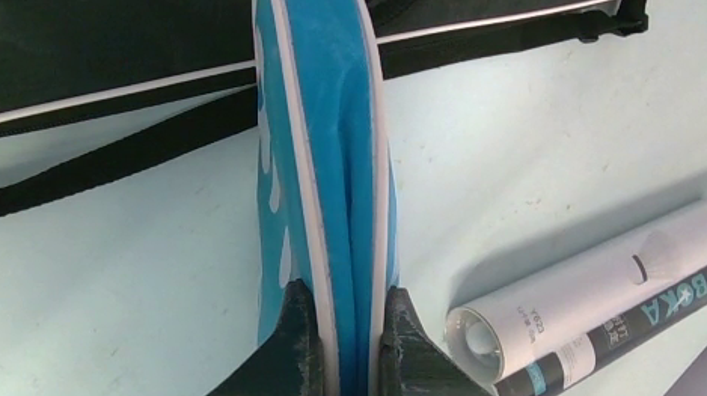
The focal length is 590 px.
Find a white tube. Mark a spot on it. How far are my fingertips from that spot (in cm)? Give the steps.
Where the fingertips would meet: pixel (358, 300), depth ≈ 14.9 cm
White tube: pixel (516, 324), depth ≈ 45.1 cm
Forward = object depth - fingertip depth = 45.1 - 14.9 = 30.2 cm
Right of the fingertips ≈ 11.7 cm
Down from the fingertips ≈ 5.4 cm
Distance = sqrt(forward^2 + right^2 + down^2) = sqrt(30.2^2 + 11.7^2 + 5.4^2) = 32.8 cm
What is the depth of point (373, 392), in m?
0.115
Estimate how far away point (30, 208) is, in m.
0.260
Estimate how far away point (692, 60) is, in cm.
52.7
